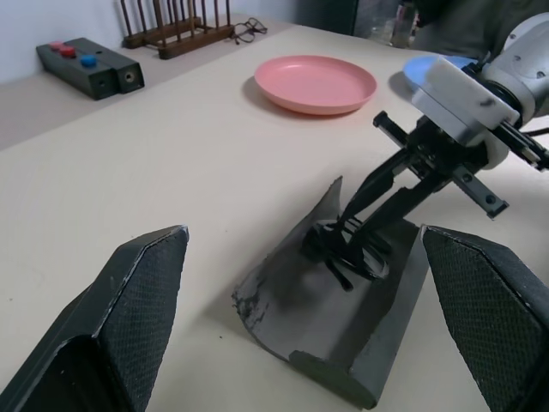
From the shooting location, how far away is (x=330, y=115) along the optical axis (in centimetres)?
46.6

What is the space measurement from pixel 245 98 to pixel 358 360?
0.404 meters

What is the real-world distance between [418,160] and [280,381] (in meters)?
0.168

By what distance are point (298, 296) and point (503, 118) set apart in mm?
170

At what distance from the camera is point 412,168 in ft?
0.799

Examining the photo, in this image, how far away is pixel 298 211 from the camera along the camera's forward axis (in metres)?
0.309

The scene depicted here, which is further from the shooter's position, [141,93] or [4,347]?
[141,93]

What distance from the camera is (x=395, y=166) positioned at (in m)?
0.240

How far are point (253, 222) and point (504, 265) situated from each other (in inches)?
9.41

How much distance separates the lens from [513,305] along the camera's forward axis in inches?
2.49

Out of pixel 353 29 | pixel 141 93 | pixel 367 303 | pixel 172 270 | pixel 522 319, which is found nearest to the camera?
pixel 522 319

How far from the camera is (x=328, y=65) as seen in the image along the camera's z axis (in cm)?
59.3

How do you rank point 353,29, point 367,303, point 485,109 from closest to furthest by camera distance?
point 485,109, point 367,303, point 353,29

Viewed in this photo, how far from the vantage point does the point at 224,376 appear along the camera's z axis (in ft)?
0.664

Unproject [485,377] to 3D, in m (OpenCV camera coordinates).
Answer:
(0.044, 0.036, 0.071)

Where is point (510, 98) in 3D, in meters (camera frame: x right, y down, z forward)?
(0.145, -0.068, 0.207)

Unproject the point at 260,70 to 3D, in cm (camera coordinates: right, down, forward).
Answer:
(-2.6, -22.5, 55.3)

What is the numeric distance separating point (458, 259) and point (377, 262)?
189 millimetres

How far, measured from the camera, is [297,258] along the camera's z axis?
0.273 metres

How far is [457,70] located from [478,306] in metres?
0.150

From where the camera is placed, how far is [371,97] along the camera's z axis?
48.0cm

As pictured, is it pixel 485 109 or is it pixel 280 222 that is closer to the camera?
pixel 485 109

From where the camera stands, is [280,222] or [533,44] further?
[280,222]
